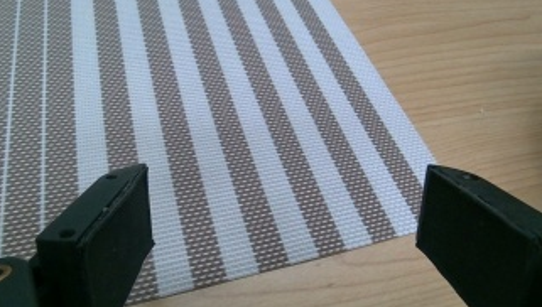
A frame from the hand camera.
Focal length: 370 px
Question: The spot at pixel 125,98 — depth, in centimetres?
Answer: approx. 15.9 cm

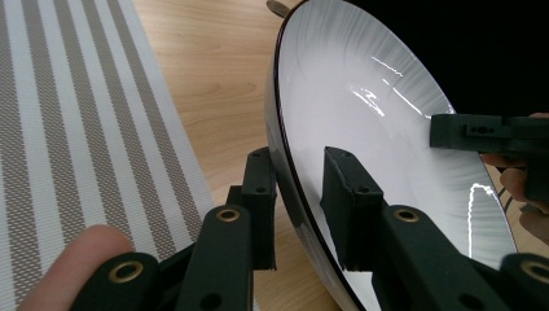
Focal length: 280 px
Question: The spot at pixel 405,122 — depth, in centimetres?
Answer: approx. 19.4 cm

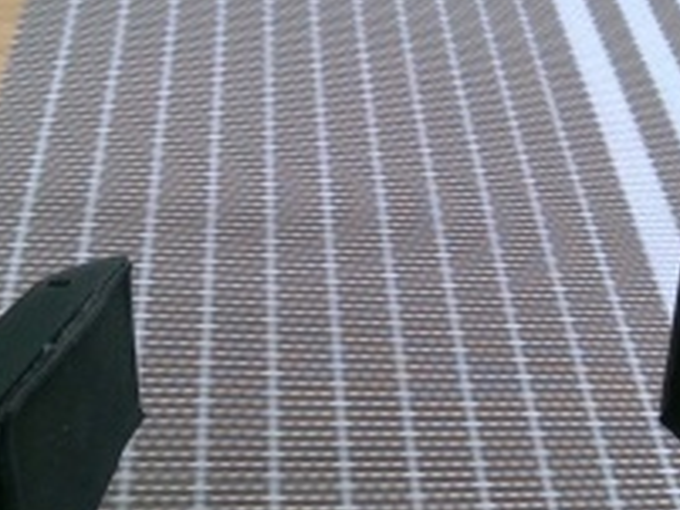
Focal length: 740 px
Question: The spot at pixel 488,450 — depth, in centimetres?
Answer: approx. 13.9 cm

